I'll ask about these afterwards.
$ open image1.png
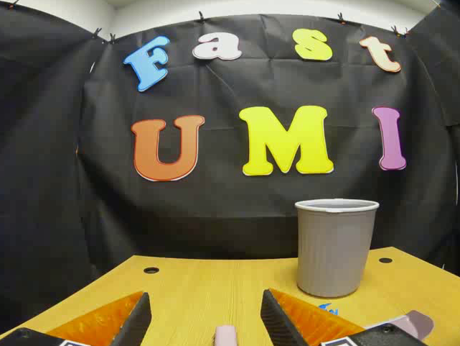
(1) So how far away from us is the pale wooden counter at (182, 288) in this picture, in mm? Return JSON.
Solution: {"value_mm": 451}
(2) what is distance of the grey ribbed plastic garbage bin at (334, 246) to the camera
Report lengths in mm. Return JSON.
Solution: {"value_mm": 383}
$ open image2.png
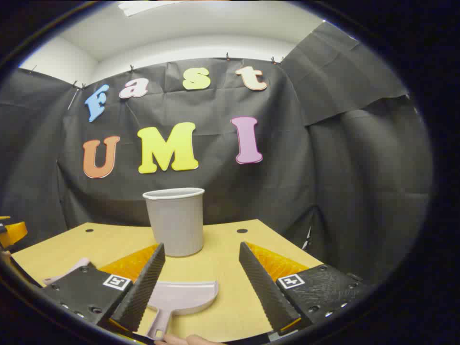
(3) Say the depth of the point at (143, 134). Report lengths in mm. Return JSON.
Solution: {"value_mm": 771}
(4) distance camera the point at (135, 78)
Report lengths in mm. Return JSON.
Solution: {"value_mm": 762}
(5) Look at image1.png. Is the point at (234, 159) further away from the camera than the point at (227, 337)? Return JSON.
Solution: {"value": true}
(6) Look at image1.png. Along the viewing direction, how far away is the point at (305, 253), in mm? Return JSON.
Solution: {"value_mm": 430}
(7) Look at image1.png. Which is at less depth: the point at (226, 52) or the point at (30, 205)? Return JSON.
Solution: {"value": "point at (30, 205)"}
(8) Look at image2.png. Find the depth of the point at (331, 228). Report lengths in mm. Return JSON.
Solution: {"value_mm": 701}
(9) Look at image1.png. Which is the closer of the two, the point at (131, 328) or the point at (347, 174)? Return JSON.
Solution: {"value": "point at (131, 328)"}
